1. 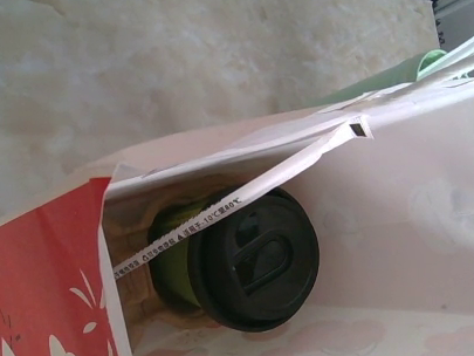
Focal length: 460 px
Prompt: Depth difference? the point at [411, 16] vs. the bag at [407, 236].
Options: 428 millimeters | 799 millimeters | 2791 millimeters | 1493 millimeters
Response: 428 millimeters

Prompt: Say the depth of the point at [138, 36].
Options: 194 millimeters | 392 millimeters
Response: 392 millimeters

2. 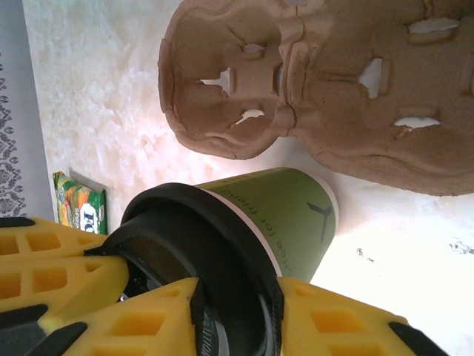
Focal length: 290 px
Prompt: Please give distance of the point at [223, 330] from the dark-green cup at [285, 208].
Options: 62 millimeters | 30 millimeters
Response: 62 millimeters

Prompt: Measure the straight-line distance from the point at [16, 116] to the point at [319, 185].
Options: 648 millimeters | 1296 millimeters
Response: 648 millimeters

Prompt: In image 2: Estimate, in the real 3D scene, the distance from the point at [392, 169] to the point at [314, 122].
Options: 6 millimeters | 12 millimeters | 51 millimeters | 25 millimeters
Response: 51 millimeters

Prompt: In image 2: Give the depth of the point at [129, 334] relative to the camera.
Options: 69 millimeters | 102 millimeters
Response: 69 millimeters

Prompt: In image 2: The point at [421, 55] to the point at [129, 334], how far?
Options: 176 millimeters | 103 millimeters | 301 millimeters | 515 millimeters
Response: 176 millimeters

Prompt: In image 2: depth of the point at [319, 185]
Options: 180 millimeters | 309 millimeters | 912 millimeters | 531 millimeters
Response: 180 millimeters

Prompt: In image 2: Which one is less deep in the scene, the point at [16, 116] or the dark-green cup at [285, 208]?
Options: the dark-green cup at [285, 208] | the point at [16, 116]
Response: the dark-green cup at [285, 208]

